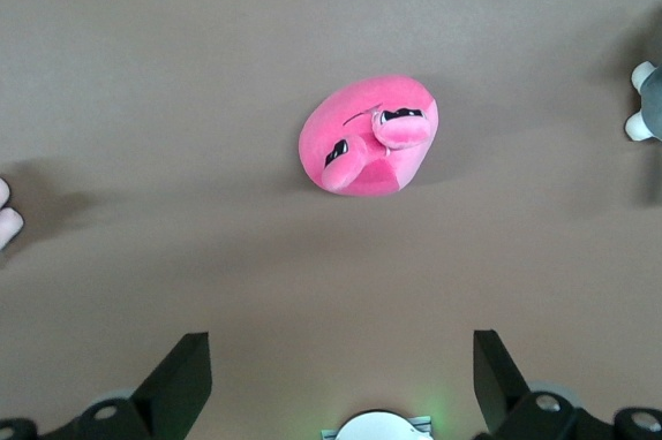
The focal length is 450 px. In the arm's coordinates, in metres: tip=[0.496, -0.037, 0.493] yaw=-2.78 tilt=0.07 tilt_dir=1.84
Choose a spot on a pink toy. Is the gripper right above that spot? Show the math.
Pink toy: at (367, 138)
Where the gripper would land: (361, 172)
Error right in the picture: about 0.007 m
Error up in the picture: about 0.039 m
Picture right, in the arm's axes = (cos(yaw), sin(yaw)) = (cos(-2.78), sin(-2.78)) = (-0.935, -0.354)
Picture up, in the arm's axes = (-sin(yaw), cos(yaw)) = (0.354, -0.935)
Move = error right * picture right + error up * picture up = 0.007 * (-0.935, -0.354) + 0.039 * (0.354, -0.935) = (0.007, -0.039) m
Goal = tip + move = (0.496, -0.037) + (0.007, -0.039) = (0.503, -0.076) m
Distance to move = sqrt(0.007^2 + (-0.039)^2) = 0.040 m
Lined up (within 0.02 m)? 0.040 >= 0.02, so no
